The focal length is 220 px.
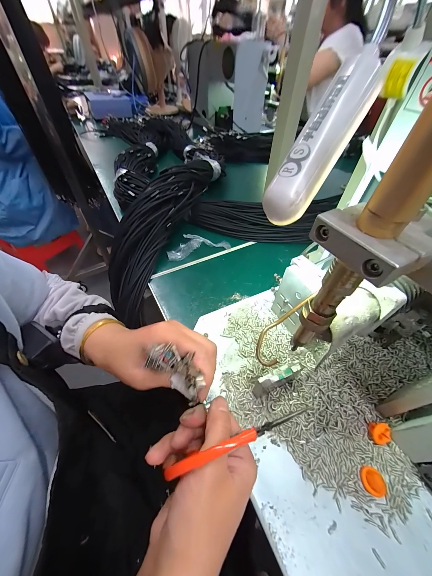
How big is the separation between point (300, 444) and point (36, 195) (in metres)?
1.438

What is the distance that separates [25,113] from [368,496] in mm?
1336

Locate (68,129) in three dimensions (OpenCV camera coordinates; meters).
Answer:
(-0.606, -0.648, 0.884)

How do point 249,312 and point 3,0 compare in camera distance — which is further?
point 3,0

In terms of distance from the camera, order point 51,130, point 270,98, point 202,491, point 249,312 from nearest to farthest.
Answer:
1. point 202,491
2. point 249,312
3. point 51,130
4. point 270,98

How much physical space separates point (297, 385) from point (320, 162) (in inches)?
8.60

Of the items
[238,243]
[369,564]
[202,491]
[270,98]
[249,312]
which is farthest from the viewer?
[270,98]

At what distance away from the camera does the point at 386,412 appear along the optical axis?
222mm

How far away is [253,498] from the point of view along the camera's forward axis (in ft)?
0.609

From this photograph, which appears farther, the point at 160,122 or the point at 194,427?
the point at 160,122

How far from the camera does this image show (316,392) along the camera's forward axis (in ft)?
0.770

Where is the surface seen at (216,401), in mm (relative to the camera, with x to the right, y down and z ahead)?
(1, 97, 183)

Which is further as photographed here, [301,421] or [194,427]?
[301,421]

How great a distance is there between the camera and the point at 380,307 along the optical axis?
0.539ft

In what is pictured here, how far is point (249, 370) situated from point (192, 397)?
0.319 feet

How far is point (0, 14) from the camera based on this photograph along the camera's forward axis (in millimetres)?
596

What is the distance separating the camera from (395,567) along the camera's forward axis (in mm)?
162

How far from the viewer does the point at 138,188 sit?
1.600 ft

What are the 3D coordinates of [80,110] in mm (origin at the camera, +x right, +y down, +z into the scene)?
(-680, -888, 1082)

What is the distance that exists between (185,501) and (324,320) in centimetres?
14.2

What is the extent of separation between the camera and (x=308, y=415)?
22.3 cm

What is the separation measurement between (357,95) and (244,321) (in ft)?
0.793

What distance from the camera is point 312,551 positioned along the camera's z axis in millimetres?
166
